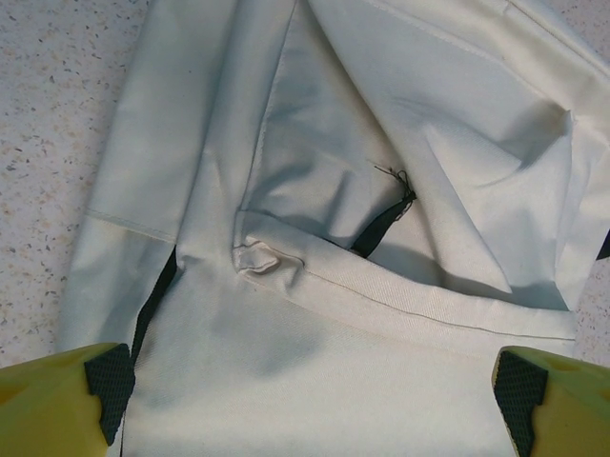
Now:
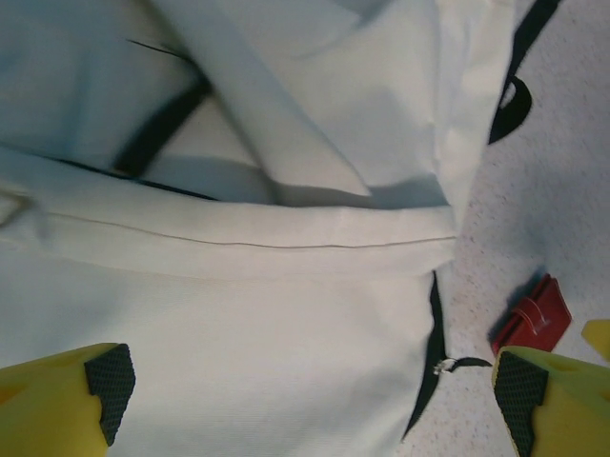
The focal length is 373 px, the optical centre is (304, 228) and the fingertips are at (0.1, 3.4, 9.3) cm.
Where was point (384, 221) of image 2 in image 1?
[523, 316]
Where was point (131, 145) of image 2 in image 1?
[363, 234]
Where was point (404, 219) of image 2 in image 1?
[538, 317]
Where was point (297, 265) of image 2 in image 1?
[453, 339]
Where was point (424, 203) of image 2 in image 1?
[550, 305]
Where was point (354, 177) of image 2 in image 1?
[501, 276]
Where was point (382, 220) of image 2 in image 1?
[522, 315]
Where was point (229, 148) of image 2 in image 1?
[418, 242]
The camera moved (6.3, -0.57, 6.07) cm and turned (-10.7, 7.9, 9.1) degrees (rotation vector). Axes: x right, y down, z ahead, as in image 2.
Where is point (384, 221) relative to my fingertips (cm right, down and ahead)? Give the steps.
Match in image 1: (523, 316)
Lens distortion: small
With the camera's turn undone = (523, 316) rotated by (10.7, -7.9, -9.1) degrees = (460, 213)
Shift in x = 460 - 384 = 76 px
Pixels from centre = 460 - 304 = 156 px
Depth = (focal length × move right - pixels from centre × move ahead) / shift = (373 × 6.3 - 156 × 6.07) / 76 = (2349.9 - 946.92) / 76 = 1402.98 / 76 = 18.5 cm
Right of the camera = (x - centre x) × depth / focal length = (384 - 304) × 18.5 / 373 = 4.0 cm
Down from the camera = (y - centre y) × depth / focal length = (221 - 228) × 18.5 / 373 = -0.3 cm
Offset = (right, down, depth) - fingertips = (4.0, -0.3, 18.5) - (0.1, 3.4, 9.3) = (3.9, -3.7, 9.2) cm
Between the fingers? no
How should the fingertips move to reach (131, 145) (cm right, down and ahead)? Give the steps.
Match in image 1: (363, 234)
Lens distortion: small
With the camera's turn undone = (363, 234) rotated by (10.7, -7.9, -9.1) degrees = (306, 159)
Shift in x = 306 - 131 = 175 px
Pixels from centre = 306 - 304 = 2 px
Depth = (focal length × move right - pixels from centre × move ahead) / shift = (373 × 6.3 - 2 × 6.07) / 175 = (2349.9 - 12.14) / 175 = 2337.76 / 175 = 13.4 cm
Right of the camera = (x - centre x) × depth / focal length = (131 - 304) × 13.4 / 373 = -6.2 cm
Down from the camera = (y - centre y) × depth / focal length = (145 - 228) × 13.4 / 373 = -3.0 cm
Offset = (right, down, depth) - fingertips = (-6.2, -3.0, 13.4) - (0.1, 3.4, 9.3) = (-6.3, -6.4, 4.1) cm
Between the fingers? no
